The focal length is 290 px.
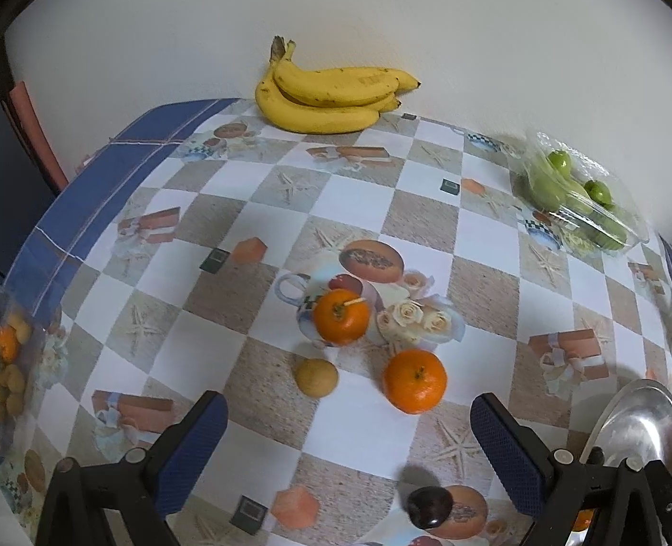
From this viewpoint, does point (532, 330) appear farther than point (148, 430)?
Yes

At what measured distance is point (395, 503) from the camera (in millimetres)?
139

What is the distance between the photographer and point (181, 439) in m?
0.068

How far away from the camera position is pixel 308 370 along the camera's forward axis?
6.69 inches

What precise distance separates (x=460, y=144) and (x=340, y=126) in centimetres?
16.3

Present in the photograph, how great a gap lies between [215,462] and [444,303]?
0.672 feet

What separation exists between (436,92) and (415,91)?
0.030 meters

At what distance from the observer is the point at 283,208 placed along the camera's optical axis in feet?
0.893

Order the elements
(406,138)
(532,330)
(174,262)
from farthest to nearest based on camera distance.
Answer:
1. (406,138)
2. (174,262)
3. (532,330)

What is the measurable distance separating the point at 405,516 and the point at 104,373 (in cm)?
26.2

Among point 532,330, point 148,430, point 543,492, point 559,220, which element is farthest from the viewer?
point 559,220

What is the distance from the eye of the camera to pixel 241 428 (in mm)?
168

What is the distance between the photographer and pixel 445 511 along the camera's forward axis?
4.70 inches

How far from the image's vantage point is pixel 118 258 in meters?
0.251

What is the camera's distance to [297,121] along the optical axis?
338mm

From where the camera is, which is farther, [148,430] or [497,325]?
[497,325]

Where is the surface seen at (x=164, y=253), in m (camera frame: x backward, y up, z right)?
(-0.250, 0.023, -0.166)

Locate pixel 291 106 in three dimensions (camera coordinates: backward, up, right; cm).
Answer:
(-33.6, 22.0, -5.9)

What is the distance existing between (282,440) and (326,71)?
41.9cm

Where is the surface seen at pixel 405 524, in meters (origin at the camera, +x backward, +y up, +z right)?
(-0.129, -0.156, 0.043)

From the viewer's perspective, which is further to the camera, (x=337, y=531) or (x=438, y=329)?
(x=438, y=329)

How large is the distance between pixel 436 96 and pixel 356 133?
141 millimetres

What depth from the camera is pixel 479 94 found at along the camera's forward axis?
12.78 inches
